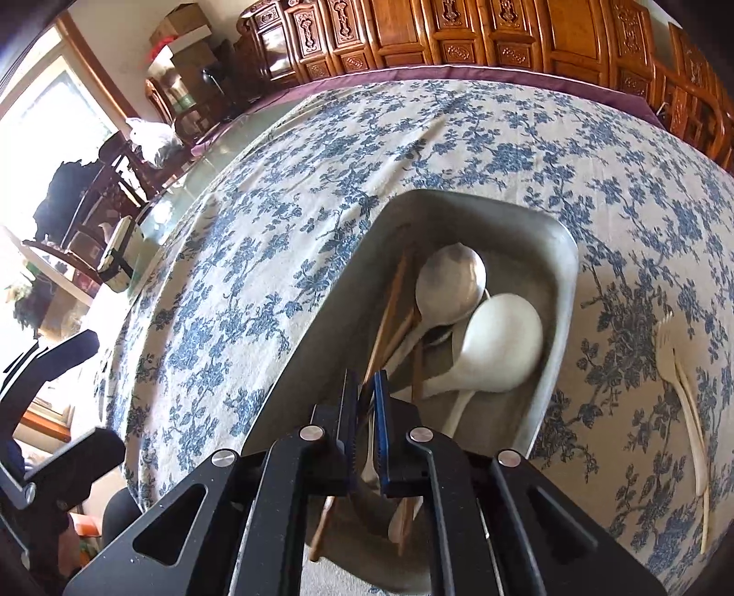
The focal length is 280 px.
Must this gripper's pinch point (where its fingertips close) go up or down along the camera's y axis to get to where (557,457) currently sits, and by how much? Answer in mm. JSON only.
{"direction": "down", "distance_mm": 49}

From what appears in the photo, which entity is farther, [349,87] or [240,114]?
[240,114]

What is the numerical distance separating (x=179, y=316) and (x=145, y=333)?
0.061 m

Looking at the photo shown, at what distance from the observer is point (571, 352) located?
14.4cm

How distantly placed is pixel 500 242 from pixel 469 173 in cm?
11.5

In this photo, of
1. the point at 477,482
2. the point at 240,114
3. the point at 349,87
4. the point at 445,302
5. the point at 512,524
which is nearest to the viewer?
the point at 512,524

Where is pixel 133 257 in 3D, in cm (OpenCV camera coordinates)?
(-46.4, -10.4, 41.8)

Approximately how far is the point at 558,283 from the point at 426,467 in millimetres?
145

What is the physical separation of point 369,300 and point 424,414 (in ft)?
0.262

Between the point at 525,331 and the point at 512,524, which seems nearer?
the point at 512,524

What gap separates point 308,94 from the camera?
3.060 feet

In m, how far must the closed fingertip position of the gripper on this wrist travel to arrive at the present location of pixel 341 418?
0.042

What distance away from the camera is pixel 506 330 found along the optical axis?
134mm

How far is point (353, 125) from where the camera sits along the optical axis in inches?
14.52

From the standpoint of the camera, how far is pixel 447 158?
0.865 feet

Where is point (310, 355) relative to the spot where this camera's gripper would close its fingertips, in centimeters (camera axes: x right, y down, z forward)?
(-3.1, -1.1, 2.2)

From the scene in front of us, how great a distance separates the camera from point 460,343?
158mm

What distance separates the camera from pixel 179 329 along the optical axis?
269 millimetres

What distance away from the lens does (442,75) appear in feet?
2.221

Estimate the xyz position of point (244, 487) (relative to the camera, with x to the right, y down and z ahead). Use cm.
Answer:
(-3.4, 5.0, 6.2)

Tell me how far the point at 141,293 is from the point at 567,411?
53.1cm

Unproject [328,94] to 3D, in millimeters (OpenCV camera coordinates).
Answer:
(-83, -485, 497)

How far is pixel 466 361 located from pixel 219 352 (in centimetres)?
20.8

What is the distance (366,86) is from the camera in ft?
1.512

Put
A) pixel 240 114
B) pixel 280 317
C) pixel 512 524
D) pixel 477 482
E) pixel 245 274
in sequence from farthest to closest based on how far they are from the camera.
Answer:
pixel 240 114, pixel 245 274, pixel 280 317, pixel 477 482, pixel 512 524

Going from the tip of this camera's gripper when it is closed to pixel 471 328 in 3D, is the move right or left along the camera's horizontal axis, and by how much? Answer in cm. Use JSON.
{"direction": "right", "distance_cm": 5.5}

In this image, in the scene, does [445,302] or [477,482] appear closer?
[477,482]
